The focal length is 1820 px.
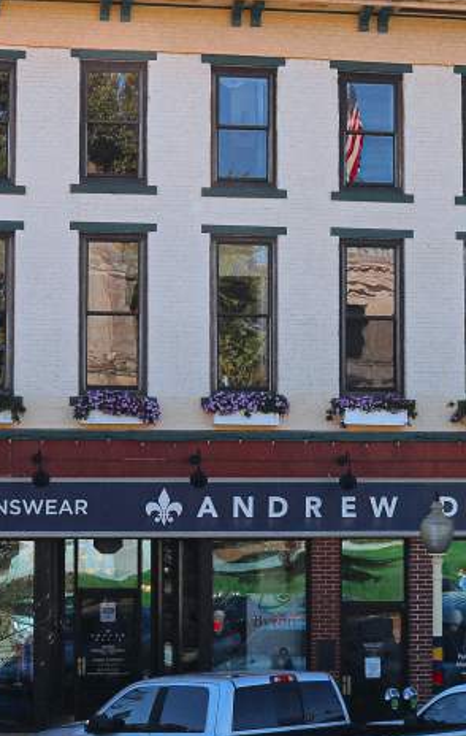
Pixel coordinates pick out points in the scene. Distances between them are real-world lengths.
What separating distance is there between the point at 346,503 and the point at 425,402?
183cm

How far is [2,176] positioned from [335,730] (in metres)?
10.8

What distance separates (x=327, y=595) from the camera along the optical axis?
2482 centimetres

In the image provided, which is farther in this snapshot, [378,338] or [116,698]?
[378,338]

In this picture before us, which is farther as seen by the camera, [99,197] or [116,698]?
[99,197]

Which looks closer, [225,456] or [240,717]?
[240,717]

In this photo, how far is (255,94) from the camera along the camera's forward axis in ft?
83.0

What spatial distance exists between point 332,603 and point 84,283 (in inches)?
216

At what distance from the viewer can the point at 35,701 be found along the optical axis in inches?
952

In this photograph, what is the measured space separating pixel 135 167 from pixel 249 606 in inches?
244

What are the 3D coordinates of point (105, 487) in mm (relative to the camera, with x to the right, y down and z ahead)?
(-1685, 1584, 24219)

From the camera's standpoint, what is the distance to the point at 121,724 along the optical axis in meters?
17.9

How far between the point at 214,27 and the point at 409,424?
20.0 feet

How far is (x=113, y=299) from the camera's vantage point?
24.7 m

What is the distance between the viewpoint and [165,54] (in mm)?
25012

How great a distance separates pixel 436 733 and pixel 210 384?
9.44m

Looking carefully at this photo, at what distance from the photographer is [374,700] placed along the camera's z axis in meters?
25.0

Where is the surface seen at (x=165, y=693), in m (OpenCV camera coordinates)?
(-0.64, 3.13, 17.57)

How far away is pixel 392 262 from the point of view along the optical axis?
25322 millimetres

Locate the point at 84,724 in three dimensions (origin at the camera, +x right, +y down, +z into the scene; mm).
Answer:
(-1489, 3585, 18466)

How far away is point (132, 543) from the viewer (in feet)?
80.5
